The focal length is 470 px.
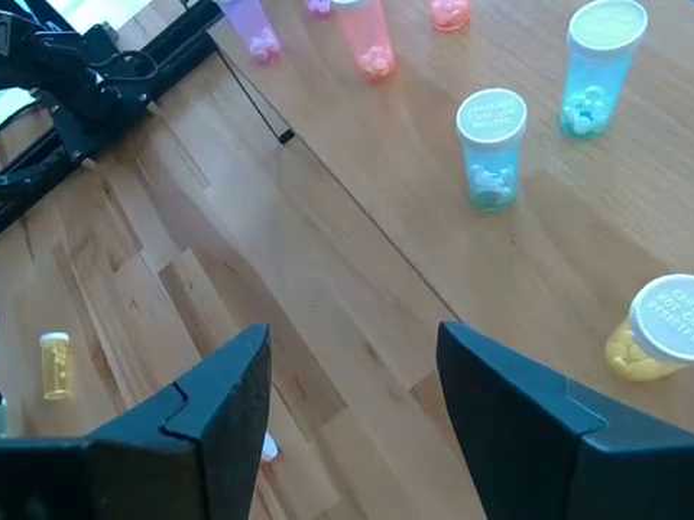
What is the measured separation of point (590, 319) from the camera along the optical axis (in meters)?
0.208

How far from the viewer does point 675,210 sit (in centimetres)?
21.5

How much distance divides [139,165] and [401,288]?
353 mm

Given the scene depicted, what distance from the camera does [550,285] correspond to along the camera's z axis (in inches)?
8.58

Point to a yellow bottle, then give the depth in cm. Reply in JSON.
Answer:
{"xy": [673, 328], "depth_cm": 14.3}

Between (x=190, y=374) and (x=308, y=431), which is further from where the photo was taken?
(x=308, y=431)

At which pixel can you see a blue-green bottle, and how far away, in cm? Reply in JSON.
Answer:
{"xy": [492, 149], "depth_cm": 18.8}

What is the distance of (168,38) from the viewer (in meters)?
0.589

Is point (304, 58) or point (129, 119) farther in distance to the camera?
point (129, 119)

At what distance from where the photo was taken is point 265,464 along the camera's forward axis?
0.369 meters

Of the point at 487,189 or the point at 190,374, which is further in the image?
the point at 487,189

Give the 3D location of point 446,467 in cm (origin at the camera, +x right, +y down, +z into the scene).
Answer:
(6.9, 14.7, 33.4)

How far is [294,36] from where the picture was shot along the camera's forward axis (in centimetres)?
33.0

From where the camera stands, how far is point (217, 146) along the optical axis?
0.514 meters

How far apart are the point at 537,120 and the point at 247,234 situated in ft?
0.950

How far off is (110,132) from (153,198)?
12.1 cm

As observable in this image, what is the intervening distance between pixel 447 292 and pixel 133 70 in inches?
20.87

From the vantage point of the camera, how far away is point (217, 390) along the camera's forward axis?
70mm

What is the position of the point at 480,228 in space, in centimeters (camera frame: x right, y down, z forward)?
(6.6, -1.5, 23.7)
